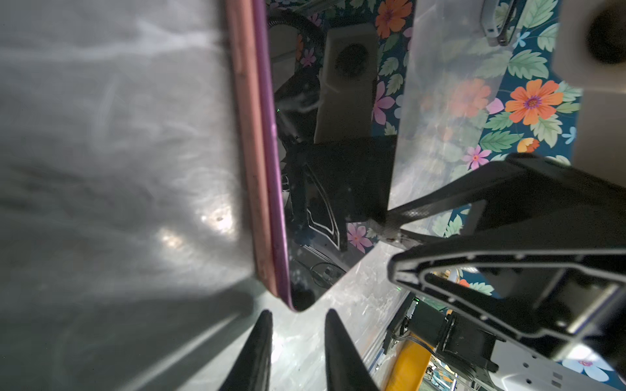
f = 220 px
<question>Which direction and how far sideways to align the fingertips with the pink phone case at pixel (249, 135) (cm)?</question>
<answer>left by 1.4 centimeters</answer>
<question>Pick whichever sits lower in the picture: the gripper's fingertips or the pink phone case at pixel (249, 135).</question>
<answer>the gripper's fingertips</answer>
